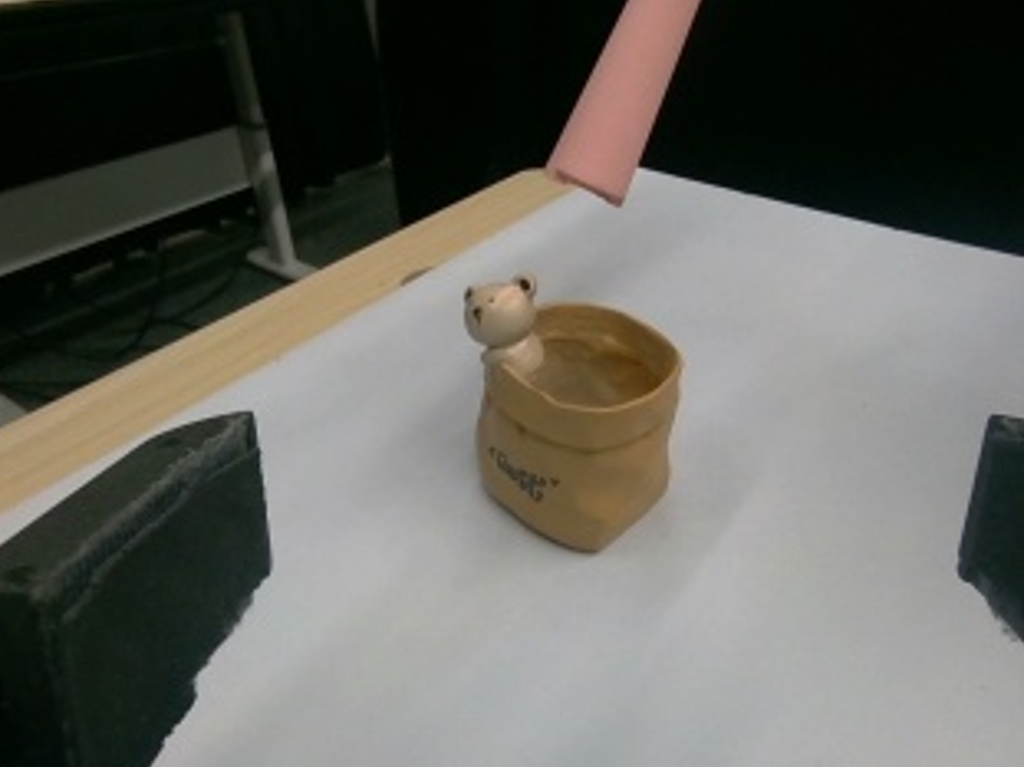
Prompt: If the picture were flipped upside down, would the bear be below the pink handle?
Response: no

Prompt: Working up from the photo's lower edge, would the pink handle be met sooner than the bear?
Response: no

